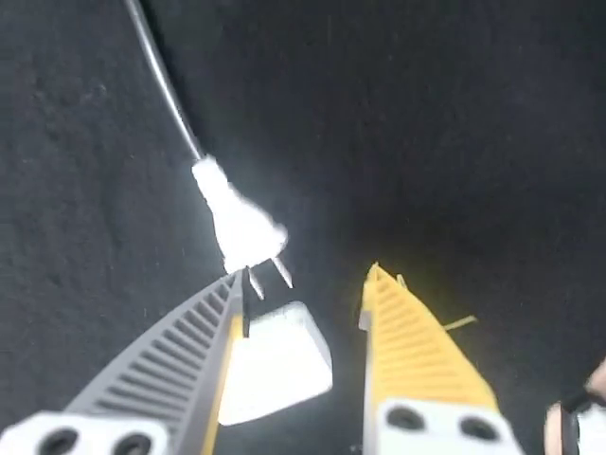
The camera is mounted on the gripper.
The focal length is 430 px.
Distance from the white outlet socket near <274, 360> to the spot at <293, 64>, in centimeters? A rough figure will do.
12 centimeters.
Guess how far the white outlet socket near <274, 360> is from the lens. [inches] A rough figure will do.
7 inches.
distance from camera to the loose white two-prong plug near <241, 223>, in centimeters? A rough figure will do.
17 centimeters.
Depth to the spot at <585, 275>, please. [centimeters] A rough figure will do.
17 centimeters.
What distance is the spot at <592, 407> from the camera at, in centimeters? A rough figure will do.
19 centimeters.
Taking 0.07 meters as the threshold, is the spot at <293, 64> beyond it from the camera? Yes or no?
Yes.
